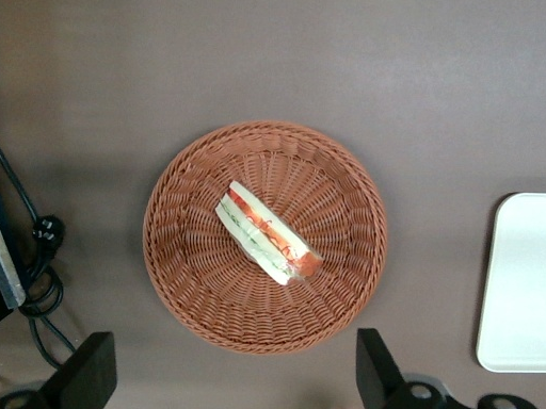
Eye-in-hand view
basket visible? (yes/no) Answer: yes
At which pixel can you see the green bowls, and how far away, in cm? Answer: can't see any green bowls
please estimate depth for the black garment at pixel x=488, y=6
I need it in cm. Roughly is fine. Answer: no black garment in this image
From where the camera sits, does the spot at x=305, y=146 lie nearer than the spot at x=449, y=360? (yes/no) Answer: yes
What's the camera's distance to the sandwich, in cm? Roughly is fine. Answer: approximately 48 cm
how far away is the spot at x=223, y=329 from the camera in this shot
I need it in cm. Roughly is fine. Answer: approximately 54 cm
